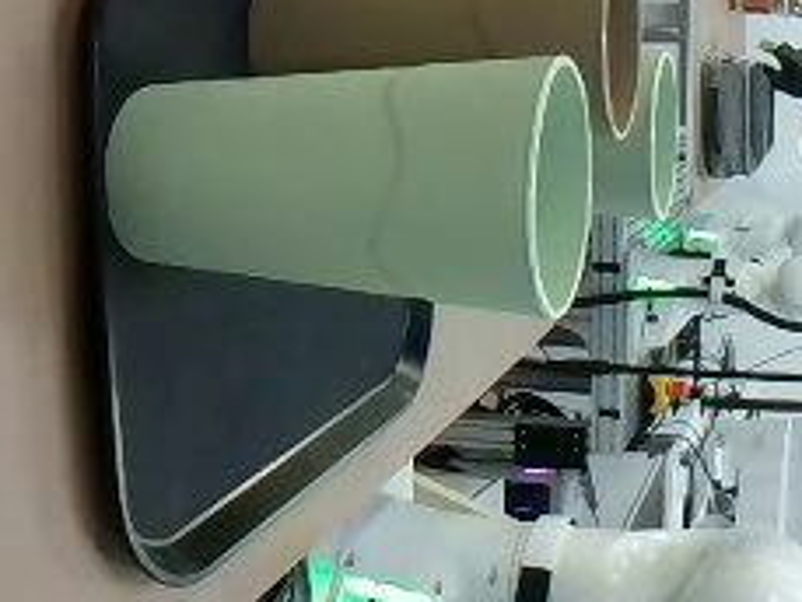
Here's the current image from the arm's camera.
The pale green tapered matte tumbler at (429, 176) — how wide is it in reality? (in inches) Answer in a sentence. The pale green tapered matte tumbler at (429, 176) has a width of 2.7 inches.
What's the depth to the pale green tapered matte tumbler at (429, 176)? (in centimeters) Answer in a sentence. The estimated depth of the pale green tapered matte tumbler at (429, 176) from the camera is 37.0 centimeters.
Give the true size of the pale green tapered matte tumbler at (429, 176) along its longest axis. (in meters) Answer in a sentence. Measured along its longest side, the pale green tapered matte tumbler at (429, 176) is about 0.164 meters.
